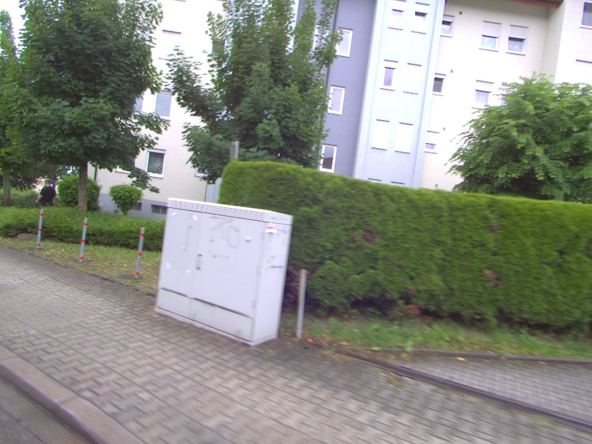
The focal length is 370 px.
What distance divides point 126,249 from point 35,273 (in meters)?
4.01

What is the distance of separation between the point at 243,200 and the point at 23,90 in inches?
344

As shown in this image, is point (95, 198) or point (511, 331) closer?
point (511, 331)

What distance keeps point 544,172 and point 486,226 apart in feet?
24.0

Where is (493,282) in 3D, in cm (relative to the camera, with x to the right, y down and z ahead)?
(272, 80, 497)

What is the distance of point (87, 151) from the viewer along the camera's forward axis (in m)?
10.7

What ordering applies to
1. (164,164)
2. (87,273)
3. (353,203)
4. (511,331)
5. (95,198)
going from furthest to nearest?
(164,164)
(95,198)
(87,273)
(511,331)
(353,203)

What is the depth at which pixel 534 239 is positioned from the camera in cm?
491

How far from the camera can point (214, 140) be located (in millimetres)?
9624

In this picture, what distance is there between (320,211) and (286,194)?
49 cm

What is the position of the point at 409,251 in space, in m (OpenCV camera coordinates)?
(1.51, 0.38, 4.81)

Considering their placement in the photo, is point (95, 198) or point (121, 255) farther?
point (95, 198)

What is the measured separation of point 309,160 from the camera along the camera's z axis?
1111 cm

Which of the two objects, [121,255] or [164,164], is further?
[164,164]

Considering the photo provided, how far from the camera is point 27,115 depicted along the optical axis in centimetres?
964

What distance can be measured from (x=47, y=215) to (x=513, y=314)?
459 inches

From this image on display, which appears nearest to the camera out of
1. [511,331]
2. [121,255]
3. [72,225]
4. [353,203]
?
[353,203]

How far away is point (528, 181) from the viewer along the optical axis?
1118 centimetres

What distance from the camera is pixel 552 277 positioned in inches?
197

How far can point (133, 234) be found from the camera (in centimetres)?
1037

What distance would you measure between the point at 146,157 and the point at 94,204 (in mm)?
3350

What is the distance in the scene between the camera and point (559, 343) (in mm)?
5219

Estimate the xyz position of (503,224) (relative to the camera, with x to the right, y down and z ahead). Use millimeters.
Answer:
(2829, 37, 4935)
